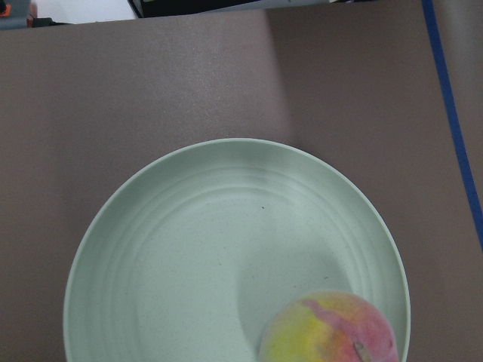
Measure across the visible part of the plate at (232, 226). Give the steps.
True size ≈ 21.7 cm
Opposite edges: (78, 250), (396, 250)
Apparent size = 396 - 78 = 318 px
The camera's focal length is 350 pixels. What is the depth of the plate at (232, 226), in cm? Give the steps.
Distance from the camera = focal length × true size / apparent size = 350 × 21.7 / 318 = 23.9 cm
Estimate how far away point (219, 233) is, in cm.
25.8
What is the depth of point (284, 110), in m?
0.290
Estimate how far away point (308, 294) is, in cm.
23.9
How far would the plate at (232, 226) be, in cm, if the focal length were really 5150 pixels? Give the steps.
Distance from the camera = focal length × true size / apparent size = 5150 × 21.7 / 318 = 351.4 cm
